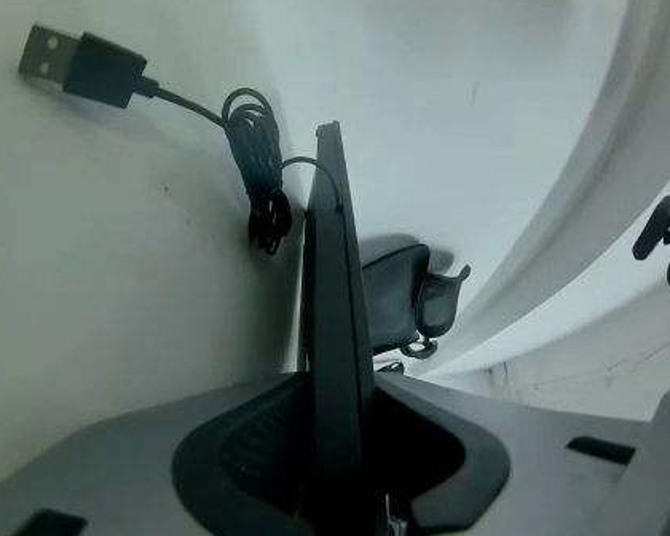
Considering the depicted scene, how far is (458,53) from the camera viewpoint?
0.264 meters

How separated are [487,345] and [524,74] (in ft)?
5.515

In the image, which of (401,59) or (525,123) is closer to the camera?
(401,59)

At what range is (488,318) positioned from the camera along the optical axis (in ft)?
4.172

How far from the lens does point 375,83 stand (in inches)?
12.53

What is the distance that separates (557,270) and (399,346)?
72.9cm

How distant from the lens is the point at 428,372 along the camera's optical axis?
10.511 ft

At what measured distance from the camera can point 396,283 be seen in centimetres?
75.2

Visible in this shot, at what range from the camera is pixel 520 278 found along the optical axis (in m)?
0.923

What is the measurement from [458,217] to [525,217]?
233 mm

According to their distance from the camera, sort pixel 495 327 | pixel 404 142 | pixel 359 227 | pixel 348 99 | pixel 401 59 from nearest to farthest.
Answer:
pixel 401 59
pixel 348 99
pixel 404 142
pixel 359 227
pixel 495 327

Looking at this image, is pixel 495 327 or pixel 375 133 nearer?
pixel 375 133

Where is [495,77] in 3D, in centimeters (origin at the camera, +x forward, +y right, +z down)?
(28.7, 26.6, -31.4)

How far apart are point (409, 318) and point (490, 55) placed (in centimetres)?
84.3

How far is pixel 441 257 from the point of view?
770 millimetres

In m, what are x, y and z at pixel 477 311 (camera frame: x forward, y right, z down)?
(1.313, 0.855, 0.269)

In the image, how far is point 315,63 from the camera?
11.38 inches

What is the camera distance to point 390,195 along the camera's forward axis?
530 mm

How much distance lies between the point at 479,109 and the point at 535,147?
0.184m

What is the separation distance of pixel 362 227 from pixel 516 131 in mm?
416

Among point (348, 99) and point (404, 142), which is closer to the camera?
point (348, 99)

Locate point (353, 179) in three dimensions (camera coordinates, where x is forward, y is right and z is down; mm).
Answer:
(488, 39, -187)

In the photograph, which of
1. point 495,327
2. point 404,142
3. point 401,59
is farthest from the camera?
point 495,327
